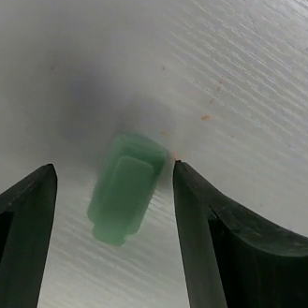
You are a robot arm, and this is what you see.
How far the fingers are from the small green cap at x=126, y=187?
0.5 inches.
